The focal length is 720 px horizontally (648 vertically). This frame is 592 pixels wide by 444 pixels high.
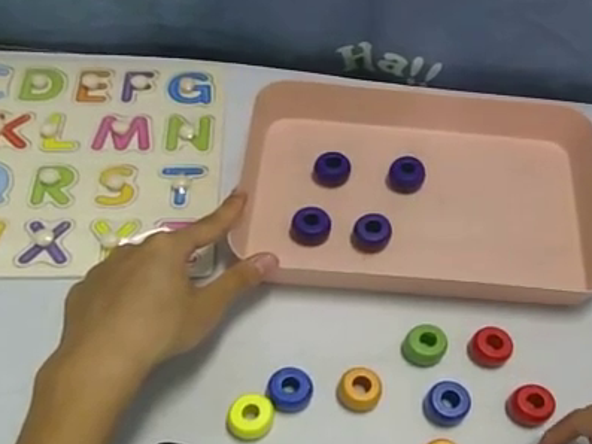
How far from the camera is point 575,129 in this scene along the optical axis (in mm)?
592

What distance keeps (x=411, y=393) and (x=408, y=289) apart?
8.7cm

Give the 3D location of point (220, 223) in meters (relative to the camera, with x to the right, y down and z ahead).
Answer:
(-0.048, 0.001, 0.472)

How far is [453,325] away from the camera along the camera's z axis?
19.42 inches

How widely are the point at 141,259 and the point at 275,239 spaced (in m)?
0.127

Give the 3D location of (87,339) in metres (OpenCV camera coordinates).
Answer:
(-0.106, 0.068, 0.383)

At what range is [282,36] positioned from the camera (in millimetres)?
647

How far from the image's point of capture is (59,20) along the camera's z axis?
0.656m

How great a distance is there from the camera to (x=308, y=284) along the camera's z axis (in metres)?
0.516

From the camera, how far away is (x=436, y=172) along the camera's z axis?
56.6 cm

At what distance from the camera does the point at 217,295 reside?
442 millimetres

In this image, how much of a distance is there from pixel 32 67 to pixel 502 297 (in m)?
0.433

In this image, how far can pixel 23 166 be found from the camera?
1.839 feet

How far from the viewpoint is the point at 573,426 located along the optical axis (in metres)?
0.403

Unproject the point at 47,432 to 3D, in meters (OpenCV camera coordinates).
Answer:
(-0.119, 0.113, 0.359)
